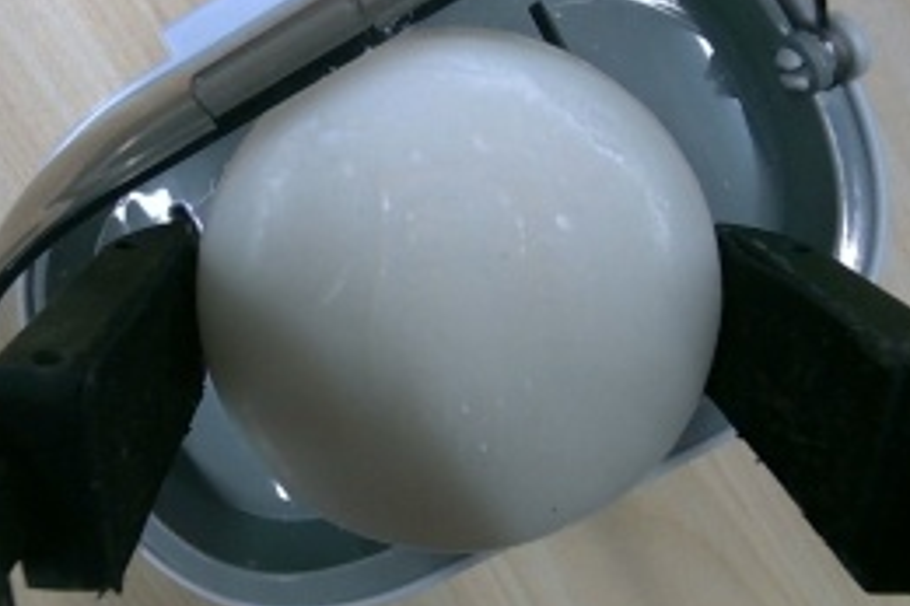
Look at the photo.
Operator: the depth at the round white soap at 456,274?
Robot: 7.5 cm.
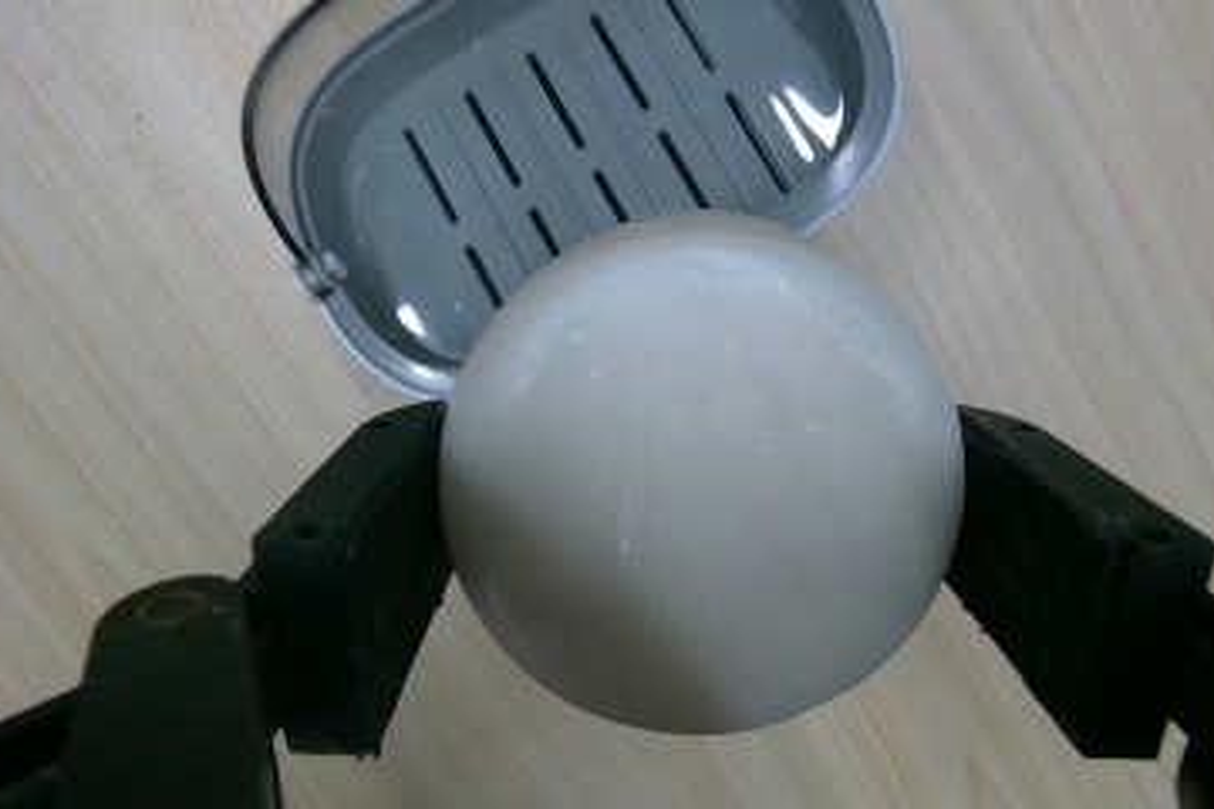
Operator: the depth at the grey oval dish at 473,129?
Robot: 18.4 cm.
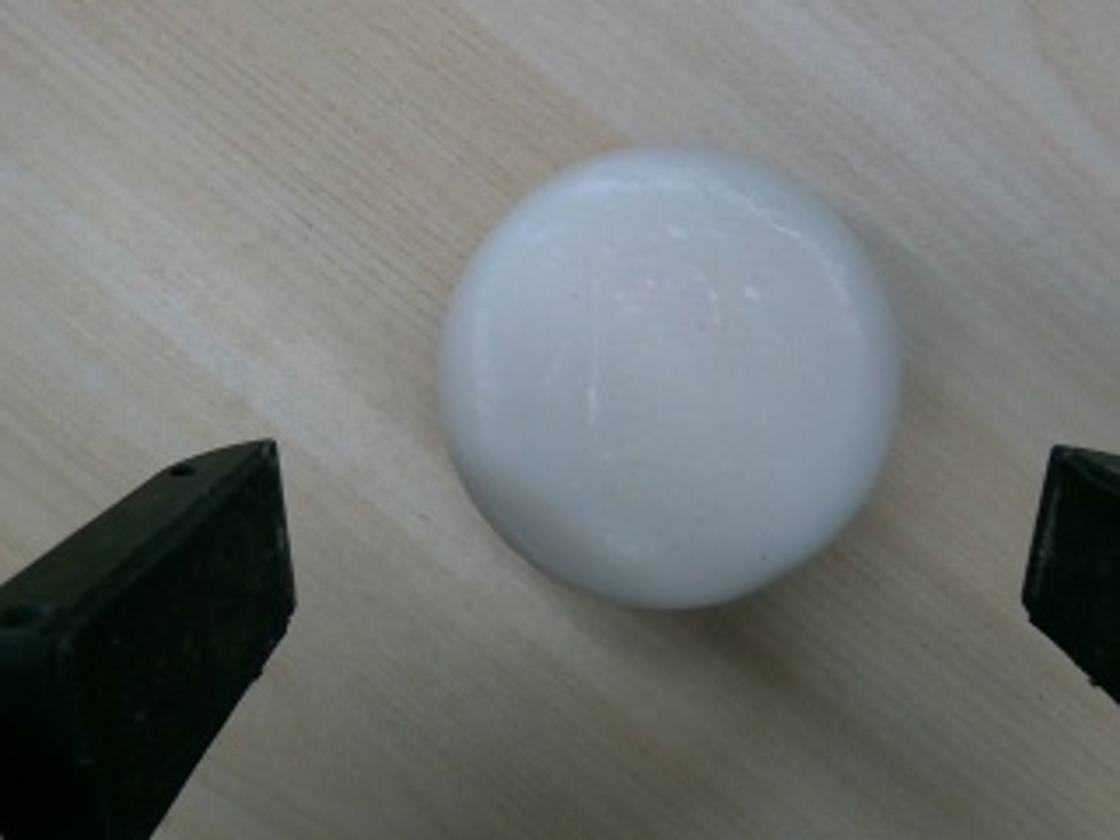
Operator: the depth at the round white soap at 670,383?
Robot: 10.0 cm.
